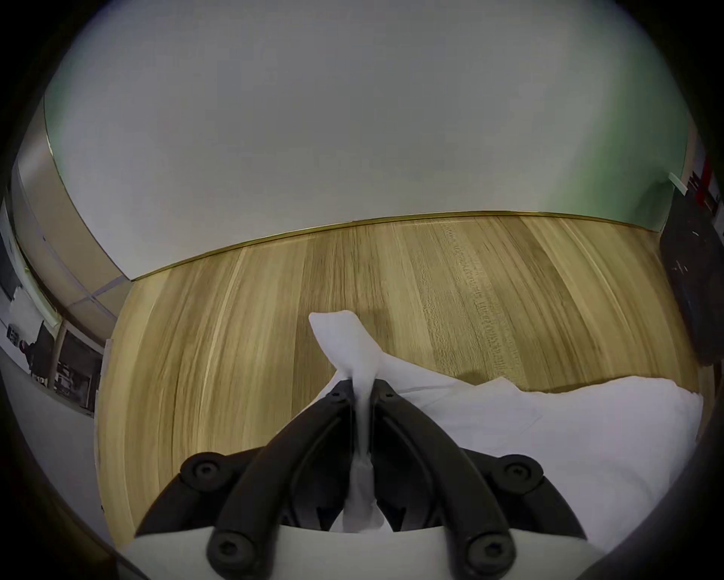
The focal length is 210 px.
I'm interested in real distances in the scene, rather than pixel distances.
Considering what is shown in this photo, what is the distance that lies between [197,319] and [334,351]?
145mm

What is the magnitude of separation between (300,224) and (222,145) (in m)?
0.106

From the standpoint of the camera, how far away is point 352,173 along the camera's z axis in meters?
0.161

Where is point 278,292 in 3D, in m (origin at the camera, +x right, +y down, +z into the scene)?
(-0.069, 0.002, 0.169)

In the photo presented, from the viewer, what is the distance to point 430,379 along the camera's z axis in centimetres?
11.5

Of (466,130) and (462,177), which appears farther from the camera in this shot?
(462,177)

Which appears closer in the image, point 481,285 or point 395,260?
point 481,285

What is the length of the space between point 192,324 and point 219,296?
0.132 feet

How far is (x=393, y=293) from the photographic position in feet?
0.506

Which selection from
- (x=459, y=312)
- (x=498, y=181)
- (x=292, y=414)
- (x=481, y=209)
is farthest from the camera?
(x=481, y=209)

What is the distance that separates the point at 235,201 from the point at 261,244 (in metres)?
0.054

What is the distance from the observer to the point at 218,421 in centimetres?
11.2

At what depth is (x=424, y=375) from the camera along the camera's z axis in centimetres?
11.6

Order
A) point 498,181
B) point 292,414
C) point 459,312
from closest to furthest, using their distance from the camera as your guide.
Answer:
point 292,414 < point 459,312 < point 498,181

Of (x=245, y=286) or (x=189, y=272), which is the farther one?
(x=189, y=272)

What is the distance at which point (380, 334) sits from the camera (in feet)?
0.452

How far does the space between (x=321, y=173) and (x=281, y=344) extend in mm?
138

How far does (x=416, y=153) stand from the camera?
0.482 ft

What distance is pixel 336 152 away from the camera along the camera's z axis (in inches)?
5.72

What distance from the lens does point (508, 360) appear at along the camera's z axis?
11.4cm

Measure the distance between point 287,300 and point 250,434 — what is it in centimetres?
10.4

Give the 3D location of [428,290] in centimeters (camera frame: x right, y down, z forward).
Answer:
(4.8, 0.0, 15.2)

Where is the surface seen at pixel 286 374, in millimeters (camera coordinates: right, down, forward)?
(-50, 55, 129)
